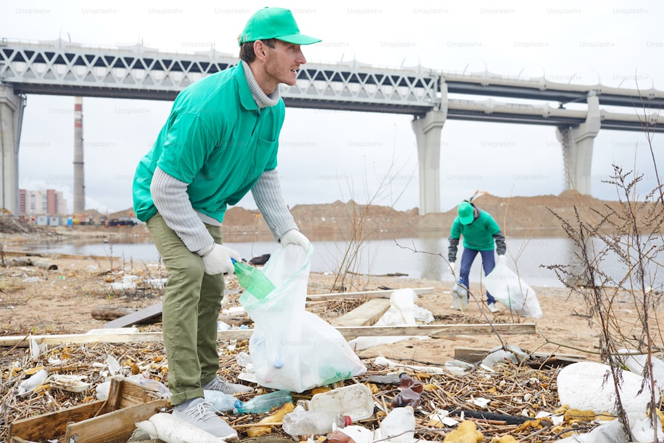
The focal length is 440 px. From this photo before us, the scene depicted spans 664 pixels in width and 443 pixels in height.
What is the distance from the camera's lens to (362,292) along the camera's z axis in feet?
18.3

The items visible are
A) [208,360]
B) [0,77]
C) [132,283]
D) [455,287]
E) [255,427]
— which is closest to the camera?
[255,427]

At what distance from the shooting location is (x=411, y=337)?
3611mm

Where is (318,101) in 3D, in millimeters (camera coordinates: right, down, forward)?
(-1095, -9611, 35438)

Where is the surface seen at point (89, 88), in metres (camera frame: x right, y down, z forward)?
(-18.30, -10.04, 33.31)

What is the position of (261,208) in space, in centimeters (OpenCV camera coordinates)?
(-41, -7, 258)

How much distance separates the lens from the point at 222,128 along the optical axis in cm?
196

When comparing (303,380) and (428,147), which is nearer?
(303,380)

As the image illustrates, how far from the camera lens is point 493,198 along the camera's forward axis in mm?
55844

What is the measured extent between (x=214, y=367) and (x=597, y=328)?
3.86m

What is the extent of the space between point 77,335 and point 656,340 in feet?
15.8

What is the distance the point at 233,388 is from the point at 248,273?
65cm

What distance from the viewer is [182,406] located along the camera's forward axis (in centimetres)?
191

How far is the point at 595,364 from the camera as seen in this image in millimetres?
2193

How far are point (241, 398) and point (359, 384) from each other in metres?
0.69

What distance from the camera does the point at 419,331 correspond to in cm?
362

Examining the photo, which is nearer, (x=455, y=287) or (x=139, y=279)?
(x=455, y=287)

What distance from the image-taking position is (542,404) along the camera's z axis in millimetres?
2160

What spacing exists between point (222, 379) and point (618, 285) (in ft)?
6.78

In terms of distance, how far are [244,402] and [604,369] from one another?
1781mm

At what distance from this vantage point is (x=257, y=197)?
2.57 meters

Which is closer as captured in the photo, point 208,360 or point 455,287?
point 208,360

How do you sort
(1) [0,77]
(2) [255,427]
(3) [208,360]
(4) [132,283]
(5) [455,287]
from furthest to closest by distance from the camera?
(1) [0,77] → (4) [132,283] → (5) [455,287] → (3) [208,360] → (2) [255,427]
